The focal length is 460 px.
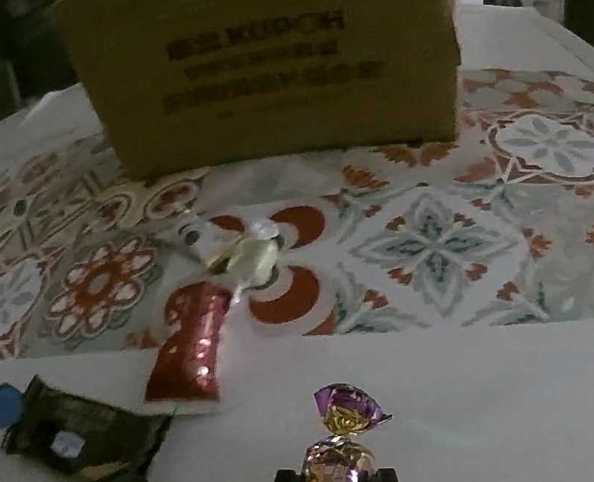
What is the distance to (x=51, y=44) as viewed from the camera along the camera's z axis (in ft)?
4.89

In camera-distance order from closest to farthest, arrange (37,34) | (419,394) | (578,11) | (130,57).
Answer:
(419,394), (130,57), (37,34), (578,11)

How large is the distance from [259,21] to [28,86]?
72.78 inches

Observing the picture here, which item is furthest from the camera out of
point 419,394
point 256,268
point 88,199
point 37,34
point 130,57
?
point 37,34

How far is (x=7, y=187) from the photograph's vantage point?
0.43 m

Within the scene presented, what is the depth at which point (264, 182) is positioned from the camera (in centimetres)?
27.8

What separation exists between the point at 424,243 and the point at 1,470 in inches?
9.03

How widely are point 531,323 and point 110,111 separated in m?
0.27

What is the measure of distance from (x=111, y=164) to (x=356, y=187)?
0.736 feet

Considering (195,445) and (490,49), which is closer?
(195,445)

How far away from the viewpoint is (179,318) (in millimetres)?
180

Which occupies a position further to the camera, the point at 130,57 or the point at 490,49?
the point at 490,49

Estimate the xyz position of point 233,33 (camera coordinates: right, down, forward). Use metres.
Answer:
(-0.037, -0.120, 0.240)

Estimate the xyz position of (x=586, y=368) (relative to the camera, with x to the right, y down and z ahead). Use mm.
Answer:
(109, 42, 143)

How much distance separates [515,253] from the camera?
0.19 m

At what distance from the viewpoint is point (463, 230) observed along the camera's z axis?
0.21m

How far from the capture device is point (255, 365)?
0.18m

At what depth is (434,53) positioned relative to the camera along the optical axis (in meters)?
0.23

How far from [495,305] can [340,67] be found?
157 millimetres

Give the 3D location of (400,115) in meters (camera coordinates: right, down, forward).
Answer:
(0.060, -0.078, 0.266)

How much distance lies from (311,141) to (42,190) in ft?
0.85

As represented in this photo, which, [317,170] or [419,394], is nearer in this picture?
[419,394]

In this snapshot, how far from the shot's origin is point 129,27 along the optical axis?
0.783 feet
